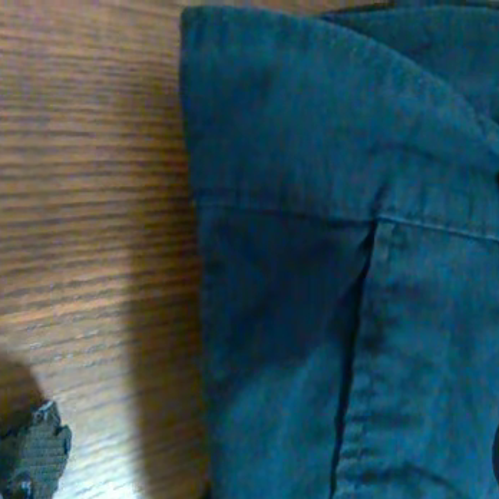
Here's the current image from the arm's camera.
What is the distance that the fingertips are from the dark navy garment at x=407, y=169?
approximately 7.1 centimeters
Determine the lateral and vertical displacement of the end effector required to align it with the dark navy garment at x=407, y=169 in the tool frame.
right: 3.3 centimeters / up: 4.2 centimeters
